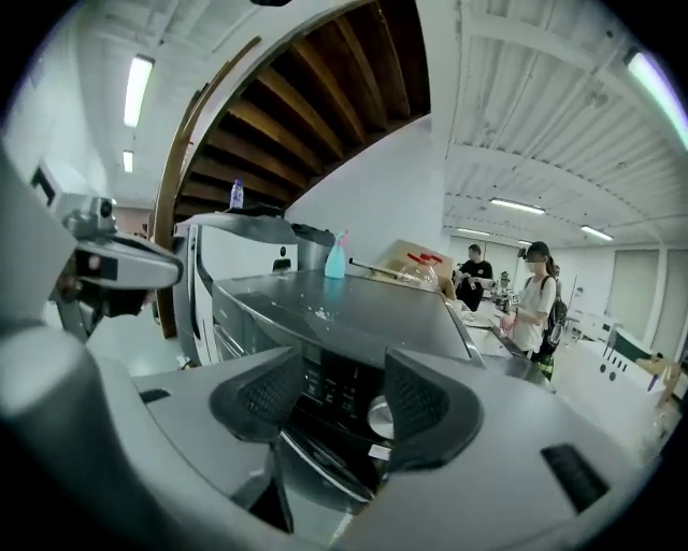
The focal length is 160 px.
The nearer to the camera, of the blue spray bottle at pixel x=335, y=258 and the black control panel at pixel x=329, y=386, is the black control panel.
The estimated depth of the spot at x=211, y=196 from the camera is 121 cm.
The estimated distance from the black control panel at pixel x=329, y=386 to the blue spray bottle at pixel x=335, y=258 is 50 cm.
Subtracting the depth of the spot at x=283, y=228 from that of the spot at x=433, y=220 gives 108 cm.
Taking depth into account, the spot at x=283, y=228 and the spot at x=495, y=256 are 760 cm apart.
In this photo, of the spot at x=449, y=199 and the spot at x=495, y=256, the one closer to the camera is the spot at x=449, y=199.
